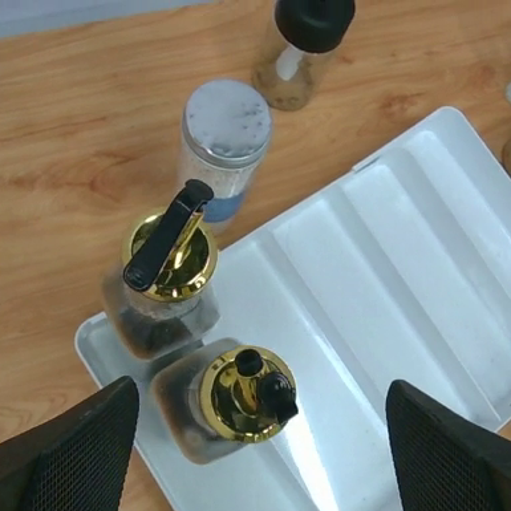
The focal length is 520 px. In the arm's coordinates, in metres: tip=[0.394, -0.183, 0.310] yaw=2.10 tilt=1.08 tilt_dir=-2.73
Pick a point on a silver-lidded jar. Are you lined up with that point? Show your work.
Silver-lidded jar: pixel (224, 116)
Where the gripper would land if lowered straight down: (251, 397)
Gap right in the picture ≈ 0.006 m (measured in the arm's xy plane; from this camera angle, the point appears left of the landing spot)
Gap up in the picture ≈ 0.184 m
Picture right, in the arm's axes = (cos(yaw), sin(yaw)) = (cos(2.10), sin(2.10)) = (-0.505, 0.863)
Picture up, in the arm's axes = (-sin(yaw), cos(yaw)) = (-0.863, -0.505)
Move = gap right · picture right + gap up · picture up = 0.006 · (-0.505, 0.863) + 0.184 · (-0.863, -0.505) = (-0.162, -0.088) m
New position = tip + move = (0.394, -0.183) + (-0.162, -0.088) = (0.232, -0.271) m
Length of the move = √((-0.162)² + (-0.088)²) = 0.184 m
Lined up (within 0.02 m)? 0.184 ≥ 0.02, so no
